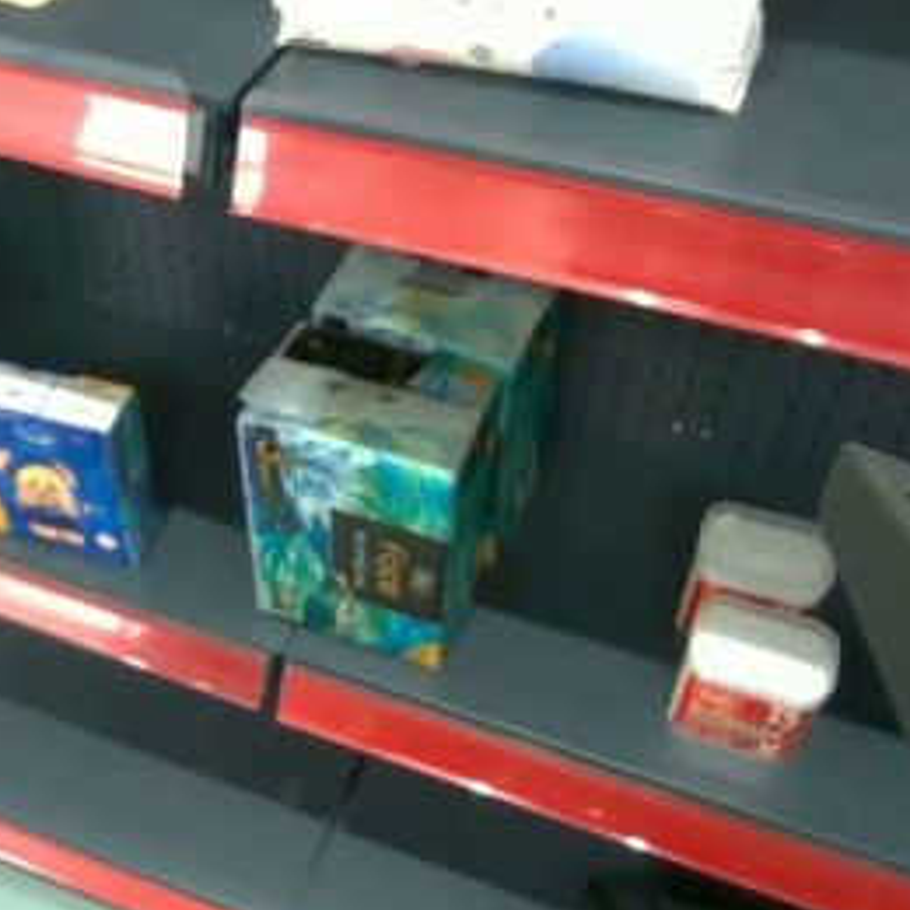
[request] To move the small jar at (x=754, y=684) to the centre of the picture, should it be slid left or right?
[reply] Left.
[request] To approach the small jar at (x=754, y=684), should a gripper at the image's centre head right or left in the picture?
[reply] Right.
